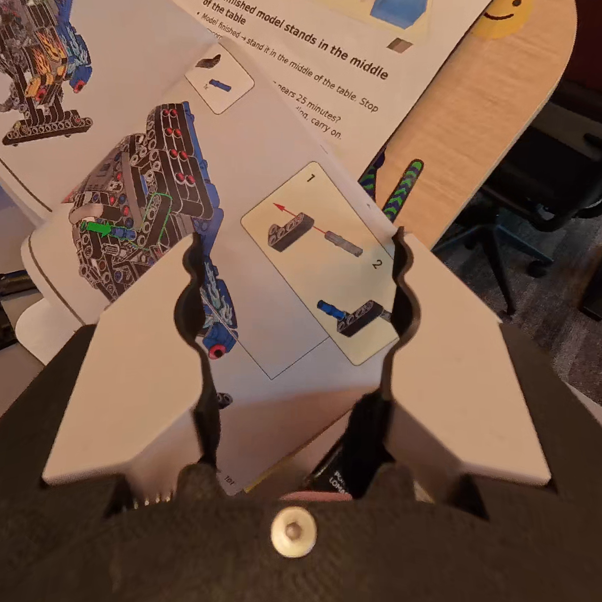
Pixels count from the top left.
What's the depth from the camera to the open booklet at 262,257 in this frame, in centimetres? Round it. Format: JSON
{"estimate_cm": 15}
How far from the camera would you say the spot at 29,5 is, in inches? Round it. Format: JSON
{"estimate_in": 7}
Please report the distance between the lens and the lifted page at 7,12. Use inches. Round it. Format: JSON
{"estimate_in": 7}
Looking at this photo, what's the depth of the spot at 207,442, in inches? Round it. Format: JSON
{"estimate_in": 3}
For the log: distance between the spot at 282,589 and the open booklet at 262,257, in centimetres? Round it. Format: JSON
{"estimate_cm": 11}
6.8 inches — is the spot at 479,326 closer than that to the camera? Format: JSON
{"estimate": true}
